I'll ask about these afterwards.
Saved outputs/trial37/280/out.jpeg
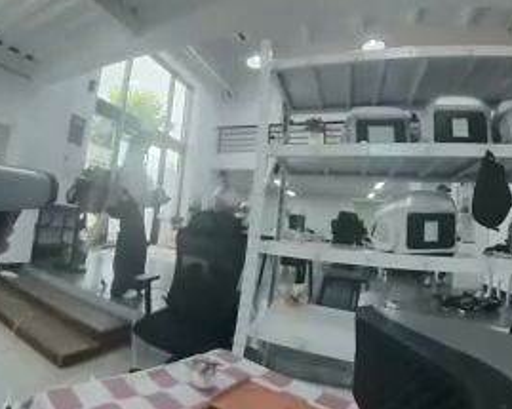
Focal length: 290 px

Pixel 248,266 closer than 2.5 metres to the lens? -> Yes
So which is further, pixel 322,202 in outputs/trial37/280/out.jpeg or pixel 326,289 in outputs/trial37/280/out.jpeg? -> pixel 322,202 in outputs/trial37/280/out.jpeg
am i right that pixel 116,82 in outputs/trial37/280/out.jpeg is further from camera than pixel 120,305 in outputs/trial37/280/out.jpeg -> Yes
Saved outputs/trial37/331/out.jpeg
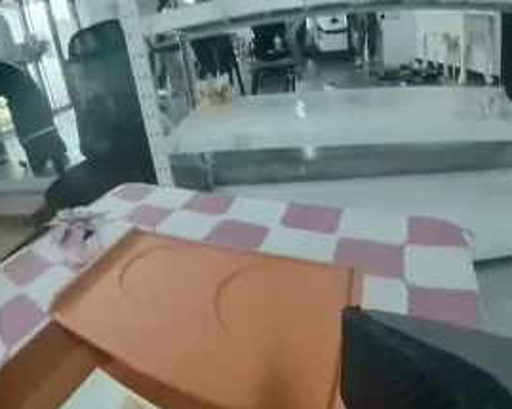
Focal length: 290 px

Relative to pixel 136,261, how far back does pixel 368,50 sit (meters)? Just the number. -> 4.31
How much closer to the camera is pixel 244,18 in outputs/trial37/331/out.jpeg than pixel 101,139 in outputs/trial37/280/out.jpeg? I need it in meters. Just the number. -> 3.52
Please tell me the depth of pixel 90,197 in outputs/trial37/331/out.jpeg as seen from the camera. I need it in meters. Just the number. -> 1.02
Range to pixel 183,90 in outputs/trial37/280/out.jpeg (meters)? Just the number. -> 6.23
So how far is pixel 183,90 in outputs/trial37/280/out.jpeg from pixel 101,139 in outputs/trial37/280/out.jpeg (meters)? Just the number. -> 2.73
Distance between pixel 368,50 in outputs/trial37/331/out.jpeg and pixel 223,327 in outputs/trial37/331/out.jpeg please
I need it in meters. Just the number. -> 5.49
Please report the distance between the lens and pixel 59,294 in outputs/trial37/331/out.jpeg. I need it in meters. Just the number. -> 0.22
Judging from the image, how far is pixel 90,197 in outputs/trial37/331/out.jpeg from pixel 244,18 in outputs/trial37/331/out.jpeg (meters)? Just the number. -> 0.87
